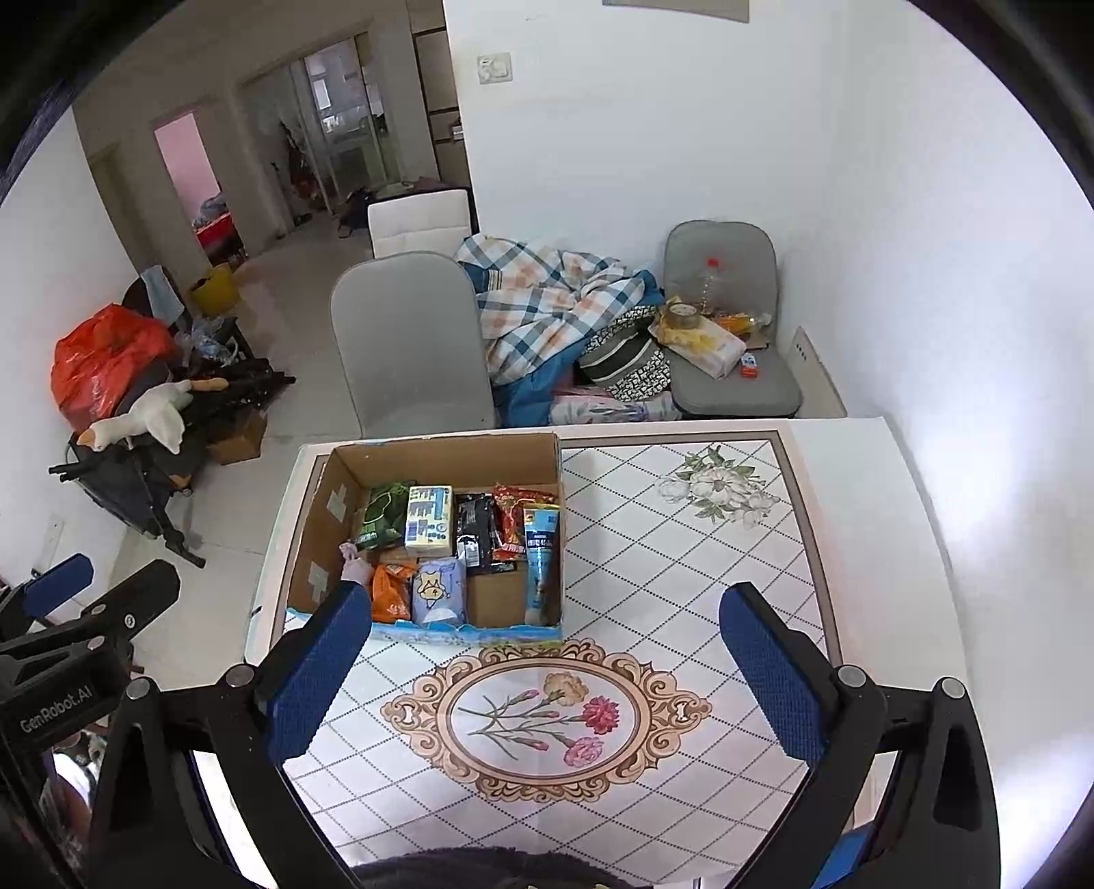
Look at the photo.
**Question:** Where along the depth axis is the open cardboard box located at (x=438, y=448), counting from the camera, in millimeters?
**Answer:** approximately 565 millimeters

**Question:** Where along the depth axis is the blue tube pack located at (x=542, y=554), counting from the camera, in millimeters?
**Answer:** approximately 492 millimeters

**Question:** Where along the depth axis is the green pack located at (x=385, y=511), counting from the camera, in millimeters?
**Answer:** approximately 555 millimeters

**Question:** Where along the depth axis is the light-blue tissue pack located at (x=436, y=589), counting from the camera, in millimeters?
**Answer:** approximately 507 millimeters

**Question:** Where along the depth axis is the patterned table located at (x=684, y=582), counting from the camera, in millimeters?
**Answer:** approximately 522 millimeters

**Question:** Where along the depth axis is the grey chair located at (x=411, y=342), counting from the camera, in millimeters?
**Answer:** approximately 976 millimeters

